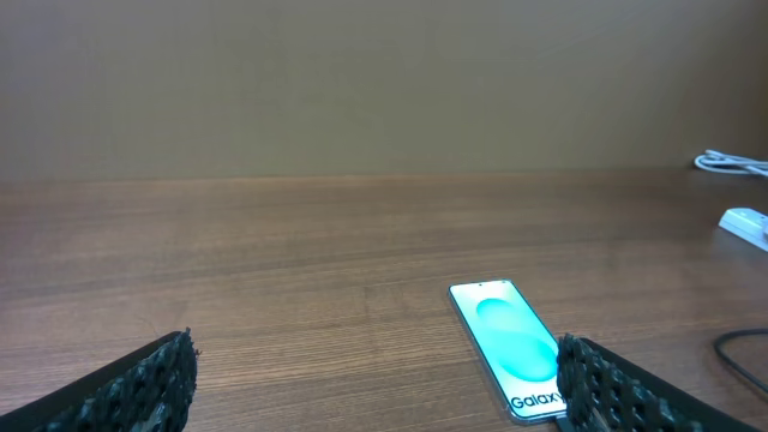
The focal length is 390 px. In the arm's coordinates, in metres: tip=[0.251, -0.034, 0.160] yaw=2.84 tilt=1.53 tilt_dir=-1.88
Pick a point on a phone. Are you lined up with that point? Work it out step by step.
Phone: at (516, 343)
Spot straight below the gripper: below the picture
Error right in the picture ≈ 0.121 m
Error up in the picture ≈ 0.166 m
Picture right, in the arm's axes = (cos(yaw), sin(yaw)) = (cos(2.84), sin(2.84)) = (-0.955, 0.297)
Picture up, in the arm's axes = (-sin(yaw), cos(yaw)) = (-0.297, -0.955)
Move = error right * picture right + error up * picture up = 0.121 * (-0.955, 0.297) + 0.166 * (-0.297, -0.955) = (-0.165, -0.123) m
Target = tip + move = (0.251, -0.034) + (-0.165, -0.123) = (0.086, -0.157) m
Distance to move = sqrt((-0.165)^2 + (-0.123)^2) = 0.206 m
Lined up (within 0.02 m)? 0.206 >= 0.02, so no
